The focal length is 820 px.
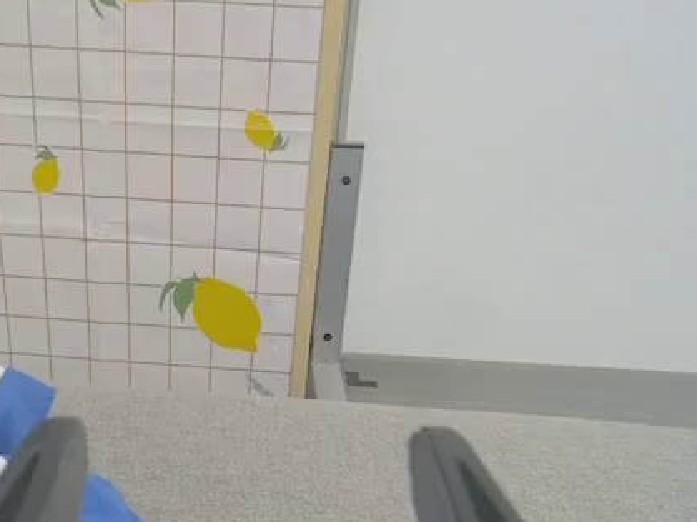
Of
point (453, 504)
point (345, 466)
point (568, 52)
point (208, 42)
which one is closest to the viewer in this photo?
point (453, 504)

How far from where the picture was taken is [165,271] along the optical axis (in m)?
0.925

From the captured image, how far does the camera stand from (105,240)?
35.76 inches

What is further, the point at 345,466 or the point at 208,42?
the point at 208,42

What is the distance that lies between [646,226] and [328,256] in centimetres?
40.0

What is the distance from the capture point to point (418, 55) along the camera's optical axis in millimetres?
1029

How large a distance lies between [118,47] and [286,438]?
572 mm

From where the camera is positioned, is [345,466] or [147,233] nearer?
[345,466]

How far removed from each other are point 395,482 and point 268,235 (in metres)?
0.565

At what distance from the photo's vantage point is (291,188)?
0.906 m

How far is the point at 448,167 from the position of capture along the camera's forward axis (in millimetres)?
1077

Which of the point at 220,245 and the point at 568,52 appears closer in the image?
the point at 220,245

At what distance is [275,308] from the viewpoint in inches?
37.36

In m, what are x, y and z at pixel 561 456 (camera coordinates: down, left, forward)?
(0.100, -0.108, 0.429)

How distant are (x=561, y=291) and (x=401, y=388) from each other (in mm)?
246

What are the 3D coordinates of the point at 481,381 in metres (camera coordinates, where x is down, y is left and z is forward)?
(0.172, -0.187, 1.195)

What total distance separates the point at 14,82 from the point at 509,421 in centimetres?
64.3

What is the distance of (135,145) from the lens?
0.878 meters

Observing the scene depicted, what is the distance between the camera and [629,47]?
3.423 ft

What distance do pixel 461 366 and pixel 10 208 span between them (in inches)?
25.33

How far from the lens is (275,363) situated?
0.970 meters

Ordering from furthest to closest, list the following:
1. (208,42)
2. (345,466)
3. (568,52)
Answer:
(568,52)
(208,42)
(345,466)

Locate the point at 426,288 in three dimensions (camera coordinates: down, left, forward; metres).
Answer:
(0.039, -0.103, 1.132)
